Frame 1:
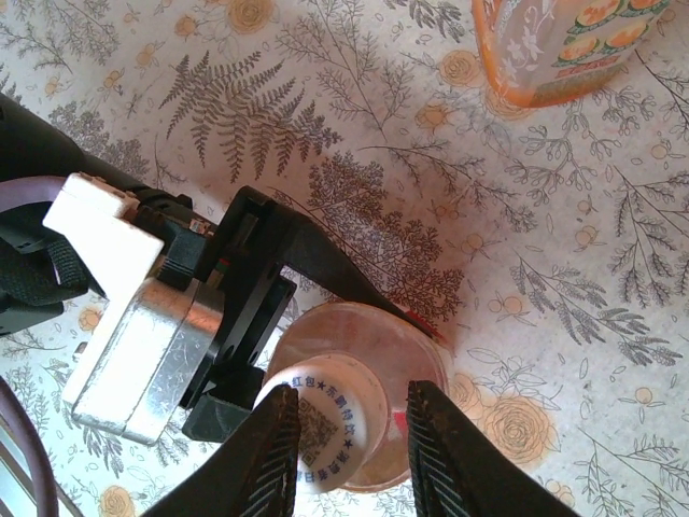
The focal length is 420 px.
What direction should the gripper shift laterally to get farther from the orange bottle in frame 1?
left
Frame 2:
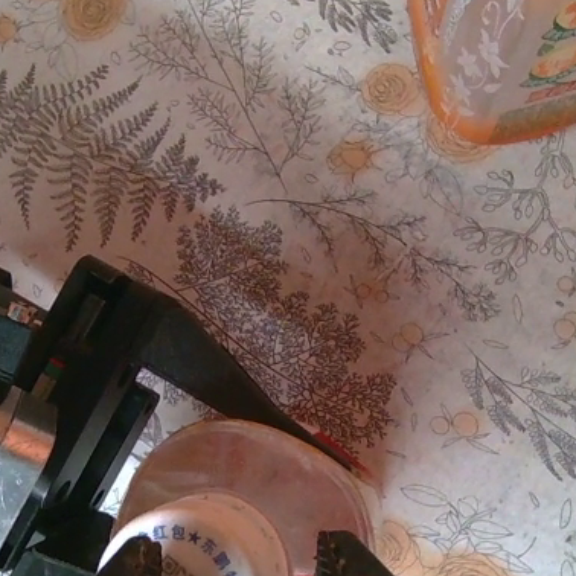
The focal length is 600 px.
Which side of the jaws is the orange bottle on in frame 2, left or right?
right
